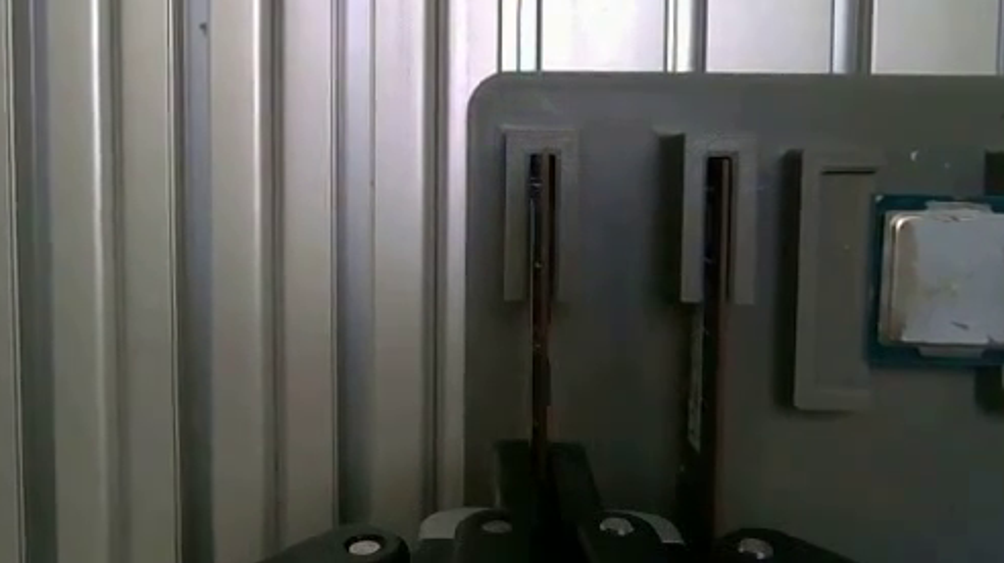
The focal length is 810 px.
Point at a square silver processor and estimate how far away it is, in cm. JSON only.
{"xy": [958, 260], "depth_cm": 17.2}
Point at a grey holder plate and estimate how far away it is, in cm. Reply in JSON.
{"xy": [976, 484], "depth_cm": 18.7}
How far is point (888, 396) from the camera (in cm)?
18.7
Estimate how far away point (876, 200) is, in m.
0.175
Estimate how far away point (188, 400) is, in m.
0.199
